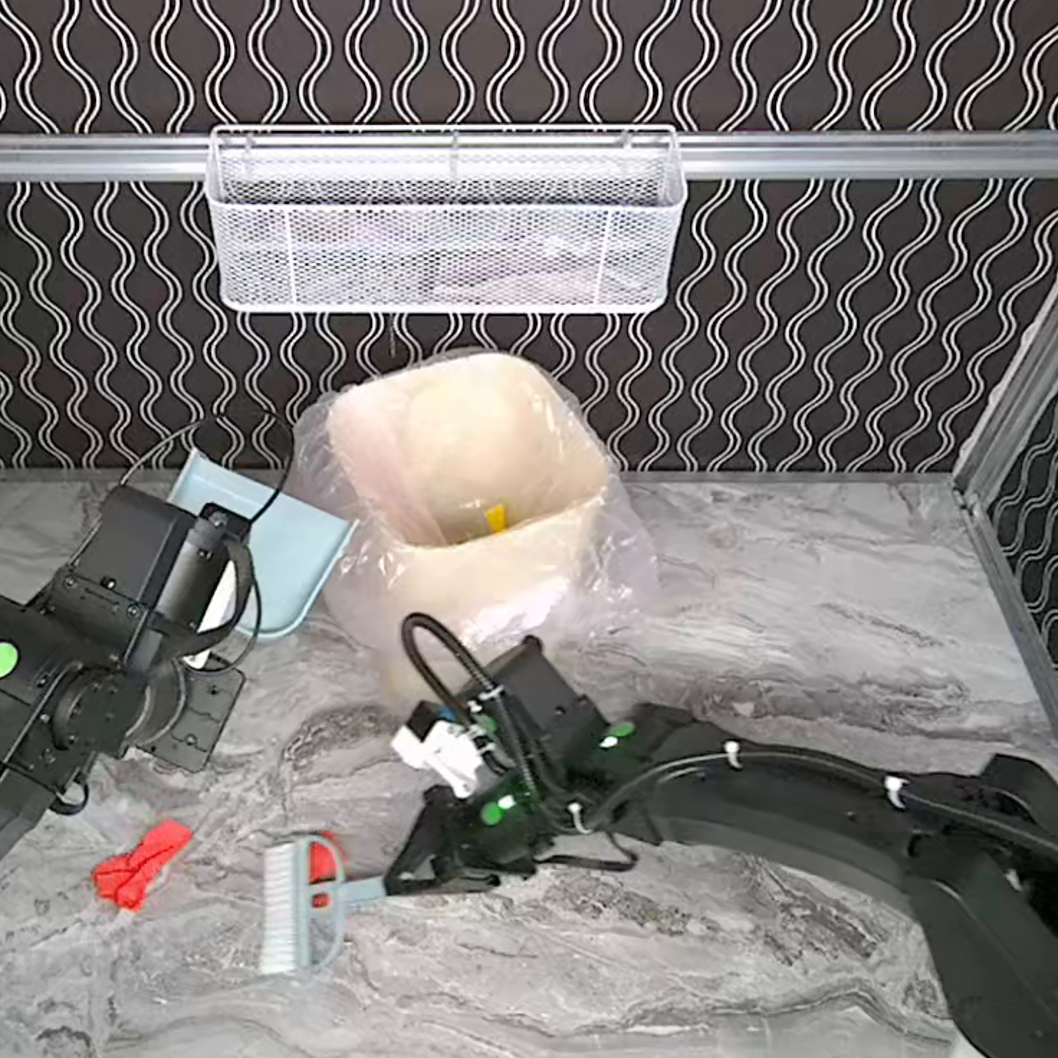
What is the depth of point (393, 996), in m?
0.87
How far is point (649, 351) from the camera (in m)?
1.15
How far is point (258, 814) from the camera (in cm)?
97.2
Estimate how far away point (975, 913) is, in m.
0.47
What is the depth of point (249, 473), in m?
0.76
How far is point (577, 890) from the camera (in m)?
0.92
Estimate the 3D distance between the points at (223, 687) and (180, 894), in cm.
37.0
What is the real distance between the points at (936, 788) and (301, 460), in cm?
56.1
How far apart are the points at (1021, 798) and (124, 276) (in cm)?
91.3
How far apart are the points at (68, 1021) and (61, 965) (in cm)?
4.8
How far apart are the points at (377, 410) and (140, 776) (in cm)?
40.2
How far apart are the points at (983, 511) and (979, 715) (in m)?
0.33
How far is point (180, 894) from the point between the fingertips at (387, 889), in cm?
20.1
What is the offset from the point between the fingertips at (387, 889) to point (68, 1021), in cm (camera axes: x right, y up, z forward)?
-25.5, -11.2, 2.4
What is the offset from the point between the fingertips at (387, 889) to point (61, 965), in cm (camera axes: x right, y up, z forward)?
-27.1, -7.8, 5.3
